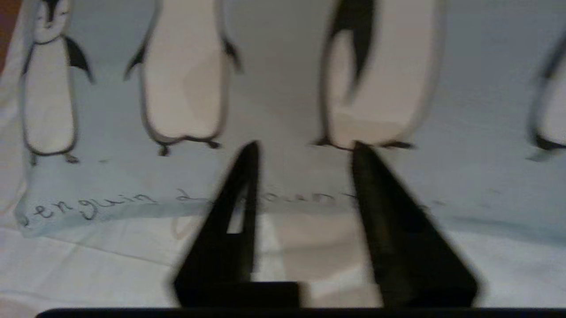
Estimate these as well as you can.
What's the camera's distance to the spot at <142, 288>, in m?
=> ~0.289 meters
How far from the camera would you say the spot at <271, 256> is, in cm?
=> ~26.8 centimeters
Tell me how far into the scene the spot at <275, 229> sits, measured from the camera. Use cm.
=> ~27.4 centimeters
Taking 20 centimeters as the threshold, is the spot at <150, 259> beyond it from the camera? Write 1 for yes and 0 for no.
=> 1
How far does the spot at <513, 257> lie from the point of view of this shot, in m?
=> ~0.227 meters
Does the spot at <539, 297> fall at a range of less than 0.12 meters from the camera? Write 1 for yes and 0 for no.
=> 0
